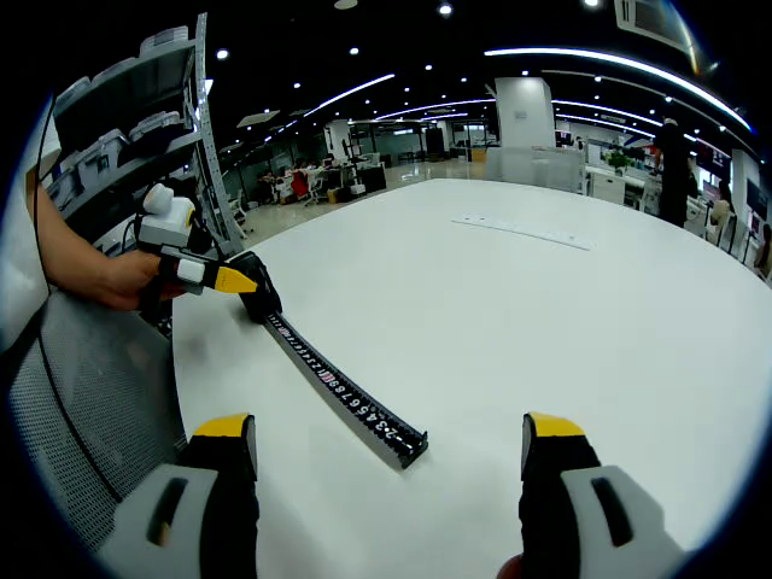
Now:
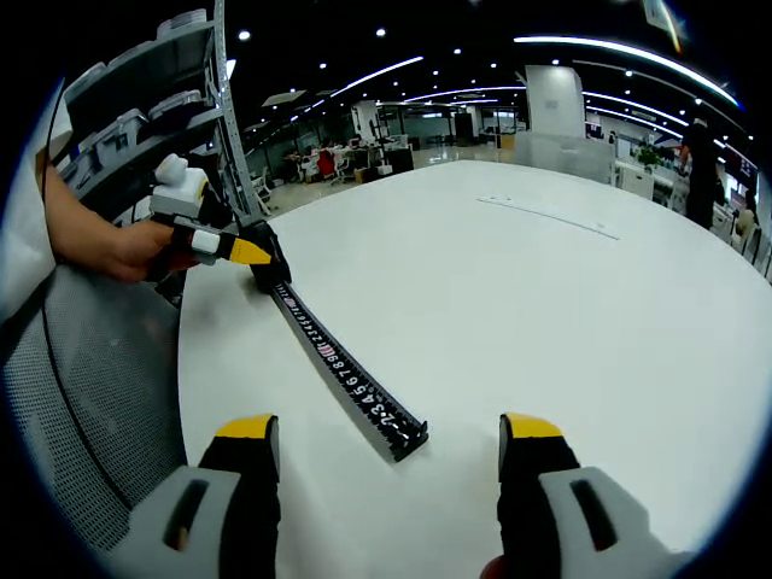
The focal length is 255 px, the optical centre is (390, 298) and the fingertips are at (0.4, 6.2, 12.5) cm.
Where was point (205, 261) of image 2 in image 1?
[192, 290]
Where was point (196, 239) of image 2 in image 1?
[181, 268]
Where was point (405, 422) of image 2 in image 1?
[407, 434]
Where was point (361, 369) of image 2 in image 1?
[362, 392]
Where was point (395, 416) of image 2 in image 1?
[397, 430]
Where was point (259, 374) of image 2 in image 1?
[263, 402]
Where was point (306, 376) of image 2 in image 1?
[309, 401]
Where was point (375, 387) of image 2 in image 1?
[377, 407]
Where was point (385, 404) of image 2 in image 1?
[387, 421]
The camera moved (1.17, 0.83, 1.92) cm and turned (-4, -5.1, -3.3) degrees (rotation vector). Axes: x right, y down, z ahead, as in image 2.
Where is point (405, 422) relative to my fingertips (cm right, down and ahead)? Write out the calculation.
In image 1: (407, 434)
Lens distortion: small
With the camera's turn undone = (407, 434) rotated by (4, 5.1, 3.3) degrees = (422, 414)
Parallax in x = 422 − 405 = 17 px
Pixels from centre = 422 − 390 = 32 px
Depth = (focal length × move right − pixels from centre × move ahead) ÷ parallax = (255 × 1.17 − 32 × 1.92) ÷ 17 = (298.35 − 61.44) ÷ 17 = 236.91 ÷ 17 = 13.9 cm
Right of the camera ≈ 0.9 cm
Down from the camera ≈ 7.4 cm
From the fingertips = (right, down, depth) − fingertips = (0.9, 7.4, 13.9) − (0.4, 6.2, 12.5) = (0.5, 1.2, 1.4) cm
Between the fingers? maybe
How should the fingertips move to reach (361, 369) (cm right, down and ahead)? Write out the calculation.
In image 1: (362, 392)
Lens distortion: small
With the camera's turn undone = (362, 392) rotated by (4, 5.1, 3.3) degrees = (380, 371)
Parallax in x = 380 − 361 = 19 px
Pixels from centre = 380 − 390 = -10 px
Depth = (focal length × move right − pixels from centre × move ahead) ÷ parallax = (255 × 1.17 − (-10) × 1.92) ÷ 19 = (298.35 − (-19.2)) ÷ 19 = 317.55 ÷ 19 = 16.7 cm
Right of the camera ≈ -2.0 cm
Down from the camera ≈ 4.8 cm
From the fingertips = (right, down, depth) − fingertips = (-2.0, 4.8, 16.7) − (0.4, 6.2, 12.5) = (-2.4, -1.4, 4.2) cm
Between the fingers? no
